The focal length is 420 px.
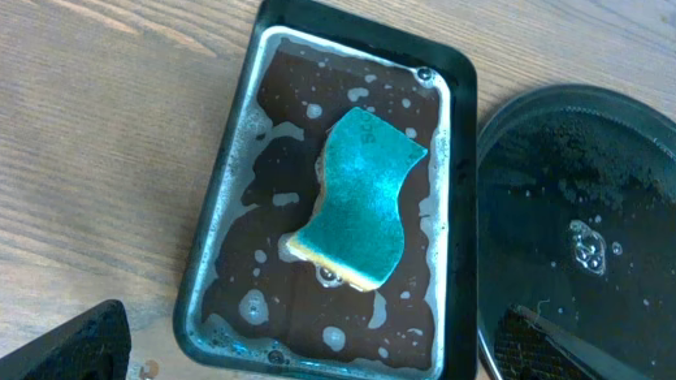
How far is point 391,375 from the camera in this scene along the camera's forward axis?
10.92 inches

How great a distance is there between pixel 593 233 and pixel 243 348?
317mm

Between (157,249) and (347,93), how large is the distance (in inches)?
7.32

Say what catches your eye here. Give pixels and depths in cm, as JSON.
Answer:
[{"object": "small rectangular black tray", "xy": [235, 221], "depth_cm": 28.1}, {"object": "teal sponge", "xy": [365, 201], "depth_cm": 29.0}]

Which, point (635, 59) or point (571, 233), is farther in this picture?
point (635, 59)

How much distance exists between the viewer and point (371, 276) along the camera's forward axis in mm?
272

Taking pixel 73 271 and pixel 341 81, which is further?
pixel 341 81

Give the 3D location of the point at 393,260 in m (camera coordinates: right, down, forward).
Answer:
(0.036, 0.046, 0.280)

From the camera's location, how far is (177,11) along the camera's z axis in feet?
1.084

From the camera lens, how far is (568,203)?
15.28 inches

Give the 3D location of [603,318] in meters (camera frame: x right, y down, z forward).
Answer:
(0.216, 0.104, 0.357)

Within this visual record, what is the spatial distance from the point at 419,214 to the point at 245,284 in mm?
140

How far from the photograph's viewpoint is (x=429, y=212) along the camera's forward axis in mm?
328

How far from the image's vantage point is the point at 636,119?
44.7 cm

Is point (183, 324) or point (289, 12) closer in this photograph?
point (183, 324)

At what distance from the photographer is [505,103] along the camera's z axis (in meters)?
0.390

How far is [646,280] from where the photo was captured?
1.267ft

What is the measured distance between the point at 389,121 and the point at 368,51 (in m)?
0.065
